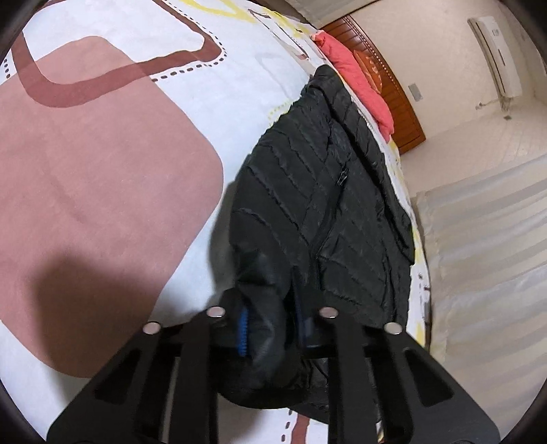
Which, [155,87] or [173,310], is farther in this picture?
[155,87]

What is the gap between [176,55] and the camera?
0.134 m

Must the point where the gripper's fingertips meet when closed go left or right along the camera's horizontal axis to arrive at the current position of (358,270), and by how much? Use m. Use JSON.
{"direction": "right", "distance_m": 0.091}

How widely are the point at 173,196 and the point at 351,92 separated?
126.8cm

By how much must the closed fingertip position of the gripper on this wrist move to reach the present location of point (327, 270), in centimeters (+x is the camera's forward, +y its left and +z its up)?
(3.6, -4.4, -0.5)

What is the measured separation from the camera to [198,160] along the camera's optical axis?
5.13 inches

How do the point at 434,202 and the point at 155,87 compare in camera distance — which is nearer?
the point at 155,87

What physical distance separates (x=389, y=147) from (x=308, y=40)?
98.7cm

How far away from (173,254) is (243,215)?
0.045 metres

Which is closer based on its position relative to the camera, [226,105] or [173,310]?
[173,310]

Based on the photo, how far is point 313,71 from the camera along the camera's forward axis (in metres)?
0.475

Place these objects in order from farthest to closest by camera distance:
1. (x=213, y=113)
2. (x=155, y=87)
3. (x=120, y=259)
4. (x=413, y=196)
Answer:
(x=413, y=196) > (x=213, y=113) > (x=155, y=87) > (x=120, y=259)

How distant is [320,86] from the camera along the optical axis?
29.4cm

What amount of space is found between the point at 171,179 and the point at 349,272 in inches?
6.92

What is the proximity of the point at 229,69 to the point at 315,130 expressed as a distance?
0.129m

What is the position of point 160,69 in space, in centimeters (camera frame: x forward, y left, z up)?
(11.9, 9.1, 12.3)

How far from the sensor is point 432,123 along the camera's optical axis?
4.729ft

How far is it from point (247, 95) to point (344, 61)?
50.70 inches

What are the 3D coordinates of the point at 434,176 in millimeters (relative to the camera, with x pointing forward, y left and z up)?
(1249, -1223, 343)

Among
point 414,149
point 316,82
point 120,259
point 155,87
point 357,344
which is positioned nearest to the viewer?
point 357,344

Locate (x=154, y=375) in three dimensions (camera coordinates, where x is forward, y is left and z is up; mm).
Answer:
(43, 36, -47)

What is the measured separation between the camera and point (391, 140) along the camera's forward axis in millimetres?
1557

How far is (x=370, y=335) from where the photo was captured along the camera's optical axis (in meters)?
0.063

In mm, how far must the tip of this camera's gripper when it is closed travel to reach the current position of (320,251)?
61

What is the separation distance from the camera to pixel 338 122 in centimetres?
31.2

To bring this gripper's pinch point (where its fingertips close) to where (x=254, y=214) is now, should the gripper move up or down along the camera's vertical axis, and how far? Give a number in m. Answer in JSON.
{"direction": "up", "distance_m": 0.039}

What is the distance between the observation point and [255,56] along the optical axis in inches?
9.44
